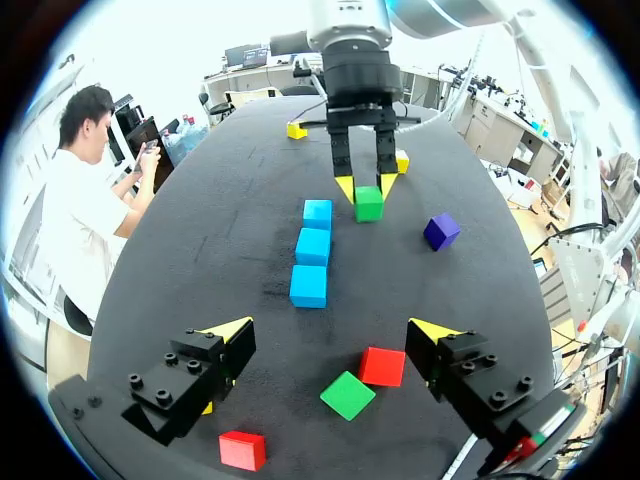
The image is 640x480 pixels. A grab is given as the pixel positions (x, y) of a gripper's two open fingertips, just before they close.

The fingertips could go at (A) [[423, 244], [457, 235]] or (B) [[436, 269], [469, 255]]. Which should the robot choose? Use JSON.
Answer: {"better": "A", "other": "misses"}

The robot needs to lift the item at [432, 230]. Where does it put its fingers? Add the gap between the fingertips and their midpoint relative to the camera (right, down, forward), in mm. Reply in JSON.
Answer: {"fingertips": [[436, 264], [437, 213]], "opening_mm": 84, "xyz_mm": [135, -10, 238]}

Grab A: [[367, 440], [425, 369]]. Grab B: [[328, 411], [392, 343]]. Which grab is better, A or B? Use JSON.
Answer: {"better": "B", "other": "misses"}

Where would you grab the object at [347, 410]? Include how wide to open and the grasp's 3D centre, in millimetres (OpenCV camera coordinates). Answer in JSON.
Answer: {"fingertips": [[339, 357], [390, 402]], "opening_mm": 63, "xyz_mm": [30, 116, 150]}

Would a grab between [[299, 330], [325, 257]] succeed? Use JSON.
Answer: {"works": true}

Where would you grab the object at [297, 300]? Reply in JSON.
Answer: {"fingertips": [[283, 289], [337, 292]]}

